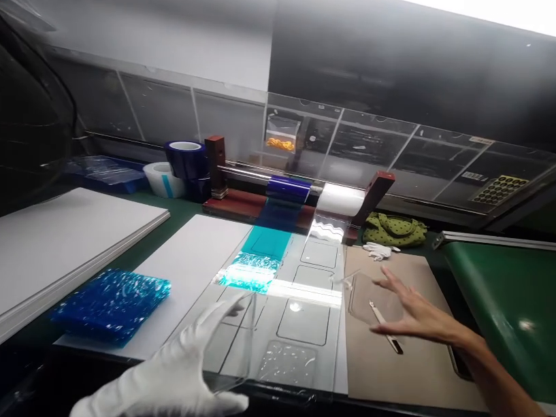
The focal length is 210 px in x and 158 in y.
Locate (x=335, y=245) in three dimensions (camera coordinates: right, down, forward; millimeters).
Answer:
(206, 174, 717)

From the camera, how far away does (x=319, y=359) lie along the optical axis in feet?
1.387

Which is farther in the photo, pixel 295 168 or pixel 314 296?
pixel 295 168

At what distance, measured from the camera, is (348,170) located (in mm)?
808

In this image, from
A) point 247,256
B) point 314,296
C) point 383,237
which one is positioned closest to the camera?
point 314,296

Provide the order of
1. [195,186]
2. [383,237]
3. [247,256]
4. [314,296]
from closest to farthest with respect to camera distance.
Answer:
[314,296]
[247,256]
[383,237]
[195,186]

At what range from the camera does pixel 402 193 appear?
732 mm

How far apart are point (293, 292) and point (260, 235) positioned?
9.88 inches

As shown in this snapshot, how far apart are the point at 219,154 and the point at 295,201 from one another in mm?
295

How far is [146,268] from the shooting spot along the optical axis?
1590 mm

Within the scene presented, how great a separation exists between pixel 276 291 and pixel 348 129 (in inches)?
25.10

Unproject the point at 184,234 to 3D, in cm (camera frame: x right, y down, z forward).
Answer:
(-65.0, 24.6, 159.9)

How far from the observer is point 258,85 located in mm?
610

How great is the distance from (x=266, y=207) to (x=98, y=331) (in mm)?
520

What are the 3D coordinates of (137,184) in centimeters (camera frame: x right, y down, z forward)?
(-53.0, -11.9, 90.3)

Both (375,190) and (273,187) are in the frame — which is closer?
(375,190)

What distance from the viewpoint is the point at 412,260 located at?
68.9cm

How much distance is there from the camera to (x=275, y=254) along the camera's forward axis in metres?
0.656

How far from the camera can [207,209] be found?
0.778m

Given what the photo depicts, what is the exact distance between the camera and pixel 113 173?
2.866 ft

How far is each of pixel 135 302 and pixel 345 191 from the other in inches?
24.37

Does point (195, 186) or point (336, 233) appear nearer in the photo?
point (336, 233)

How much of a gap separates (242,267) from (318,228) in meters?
0.276
